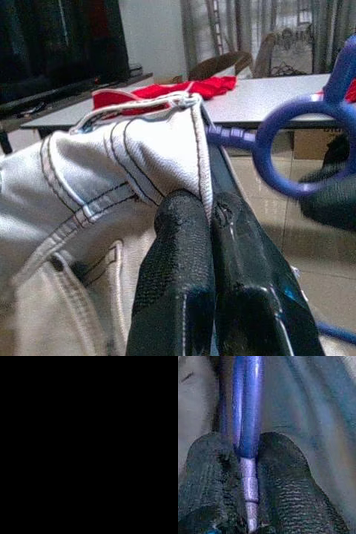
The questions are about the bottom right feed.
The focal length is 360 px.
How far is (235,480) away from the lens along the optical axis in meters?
0.074

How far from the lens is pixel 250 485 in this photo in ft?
0.254

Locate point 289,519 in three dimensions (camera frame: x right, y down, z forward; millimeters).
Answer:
(4, 13, 65)

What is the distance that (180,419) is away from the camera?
5.95 inches

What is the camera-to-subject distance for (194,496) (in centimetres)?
6.8

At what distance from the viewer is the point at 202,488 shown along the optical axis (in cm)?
6.9

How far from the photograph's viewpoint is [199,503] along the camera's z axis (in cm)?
6.6

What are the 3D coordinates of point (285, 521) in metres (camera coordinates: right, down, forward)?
(0.003, 0.013, 0.065)

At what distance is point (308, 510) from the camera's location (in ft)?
0.220

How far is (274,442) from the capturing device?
0.087m

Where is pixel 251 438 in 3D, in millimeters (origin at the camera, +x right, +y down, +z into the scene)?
(-4, -2, 84)

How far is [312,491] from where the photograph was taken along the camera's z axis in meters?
0.072
